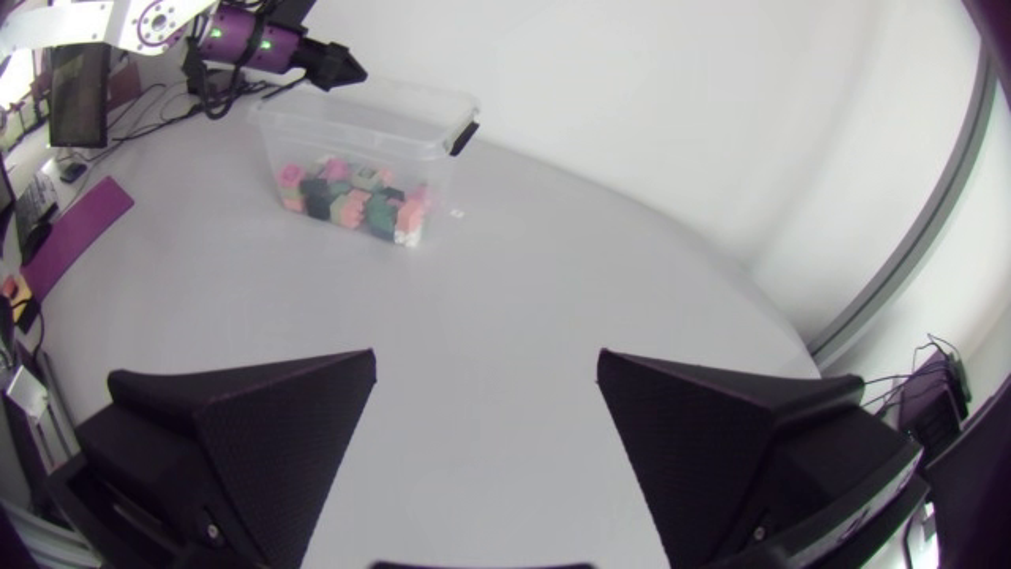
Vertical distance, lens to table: 347 mm
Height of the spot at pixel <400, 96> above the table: 155 mm
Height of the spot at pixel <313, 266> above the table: 0 mm
